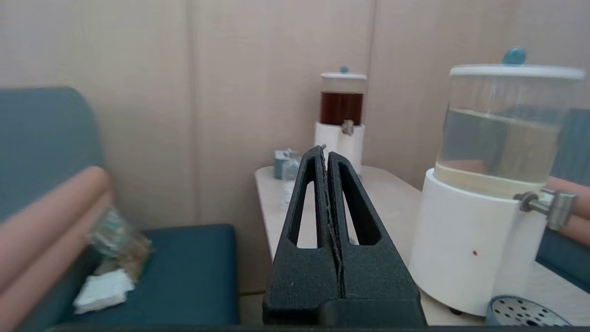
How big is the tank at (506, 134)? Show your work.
Physical size ≈ 20.5 cm
Endpoints: (497, 196), (518, 66)
Size in the image = √((518 − 497)² + (196 − 66)²) = 132 px
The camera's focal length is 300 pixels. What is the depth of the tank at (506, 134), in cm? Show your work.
Distance = focal length × physical size / size in the image = 300 × 20.5 / 132 = 46.6 cm
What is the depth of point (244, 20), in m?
1.258
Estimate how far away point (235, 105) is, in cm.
136.5
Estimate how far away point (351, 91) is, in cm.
124.0
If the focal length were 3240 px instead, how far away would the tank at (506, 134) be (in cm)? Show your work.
Distance = focal length × physical size / size in the image = 3240 × 20.5 / 132 = 503.2 cm
